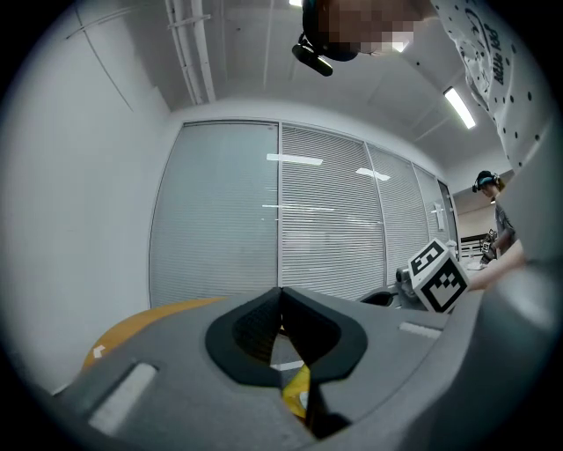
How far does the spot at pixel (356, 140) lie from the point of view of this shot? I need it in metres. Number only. 1.409
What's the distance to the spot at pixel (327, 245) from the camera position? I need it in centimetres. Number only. 107.2
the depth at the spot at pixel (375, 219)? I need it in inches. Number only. 48.0
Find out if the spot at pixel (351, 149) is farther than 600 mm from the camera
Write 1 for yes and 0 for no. 1
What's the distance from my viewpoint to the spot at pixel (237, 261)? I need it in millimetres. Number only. 938
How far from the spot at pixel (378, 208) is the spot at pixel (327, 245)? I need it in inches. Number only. 30.7
